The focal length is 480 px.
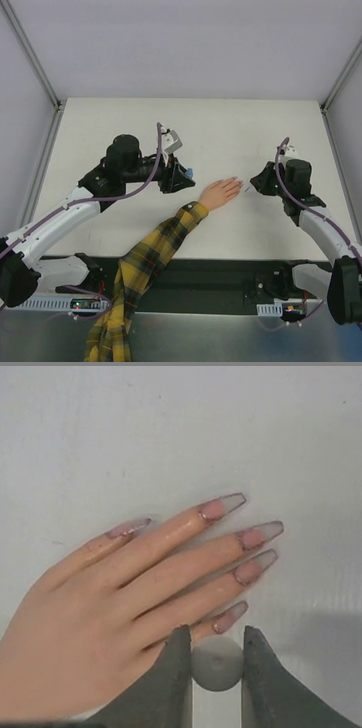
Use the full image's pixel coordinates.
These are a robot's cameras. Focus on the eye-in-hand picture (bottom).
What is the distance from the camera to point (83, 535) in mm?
299

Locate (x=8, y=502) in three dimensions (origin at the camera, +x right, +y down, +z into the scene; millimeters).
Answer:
(-116, -30, 334)

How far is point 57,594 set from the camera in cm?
26.3

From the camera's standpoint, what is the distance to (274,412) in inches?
9.85

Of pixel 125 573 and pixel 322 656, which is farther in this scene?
pixel 125 573

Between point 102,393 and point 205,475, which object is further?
point 102,393

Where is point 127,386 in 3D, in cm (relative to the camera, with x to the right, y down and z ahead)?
(-3.2, -9.7, 29.9)

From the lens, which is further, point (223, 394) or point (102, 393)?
point (102, 393)

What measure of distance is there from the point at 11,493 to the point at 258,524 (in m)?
0.180

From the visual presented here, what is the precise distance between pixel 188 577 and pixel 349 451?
100 millimetres

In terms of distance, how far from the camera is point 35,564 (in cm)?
31.5

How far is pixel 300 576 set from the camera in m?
0.231

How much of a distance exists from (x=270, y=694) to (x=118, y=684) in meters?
0.171

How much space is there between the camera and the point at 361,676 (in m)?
0.210

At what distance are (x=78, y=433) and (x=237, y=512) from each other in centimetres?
12.3

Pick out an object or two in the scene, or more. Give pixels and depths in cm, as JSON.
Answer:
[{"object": "brush", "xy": [217, 667], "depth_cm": 12.0}, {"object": "nails", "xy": [248, 541], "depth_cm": 23.6}]

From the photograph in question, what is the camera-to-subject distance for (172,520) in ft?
0.814

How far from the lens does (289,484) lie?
24.0 centimetres
